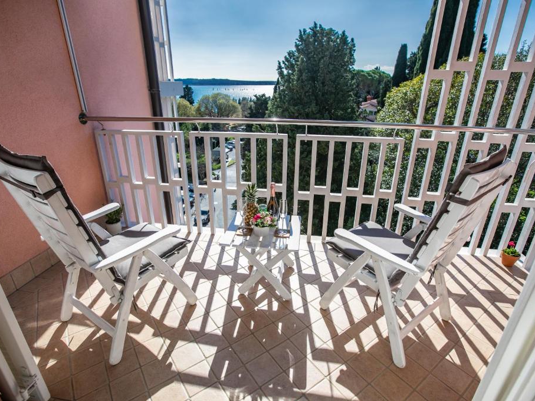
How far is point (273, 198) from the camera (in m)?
2.131
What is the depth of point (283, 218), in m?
2.230
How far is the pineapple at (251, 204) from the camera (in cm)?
209.2
